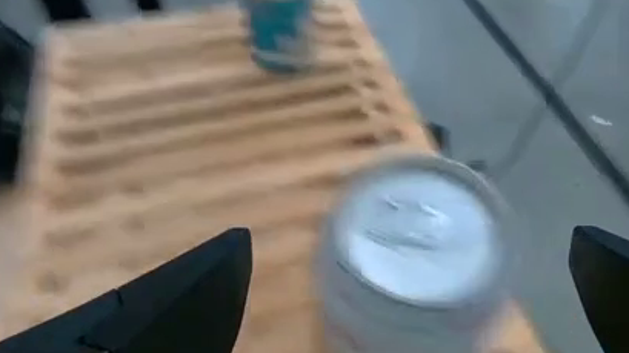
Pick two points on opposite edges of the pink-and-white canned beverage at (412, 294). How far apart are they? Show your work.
True size ≈ 5.5 cm
Opposite edges: (320, 288), (501, 300)
Apparent size = √((501 - 320)² + (300 - 288)²) = 181 px
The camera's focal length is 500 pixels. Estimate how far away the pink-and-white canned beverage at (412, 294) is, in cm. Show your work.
Distance from the camera = focal length · true size / apparent size = 500 · 5.5 / 181 = 15.2 cm
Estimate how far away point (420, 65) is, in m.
1.996
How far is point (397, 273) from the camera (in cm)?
14.2
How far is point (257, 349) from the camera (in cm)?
24.2
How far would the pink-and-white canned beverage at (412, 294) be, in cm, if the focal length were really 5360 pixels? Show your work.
Distance from the camera = focal length · true size / apparent size = 5360 · 5.5 / 181 = 162.9 cm
